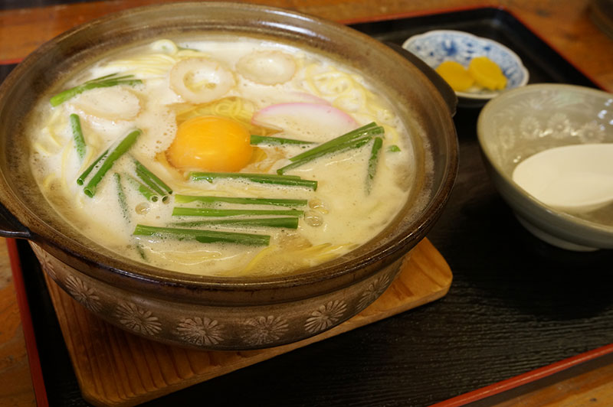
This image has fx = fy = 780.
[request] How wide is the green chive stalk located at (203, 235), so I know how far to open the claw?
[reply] roughly 0.5 centimetres
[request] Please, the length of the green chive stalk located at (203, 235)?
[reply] roughly 5.8 centimetres
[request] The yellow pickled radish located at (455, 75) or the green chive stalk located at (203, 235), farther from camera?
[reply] the yellow pickled radish
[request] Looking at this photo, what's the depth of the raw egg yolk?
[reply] roughly 38.5 centimetres
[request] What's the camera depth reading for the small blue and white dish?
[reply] roughly 57.3 centimetres
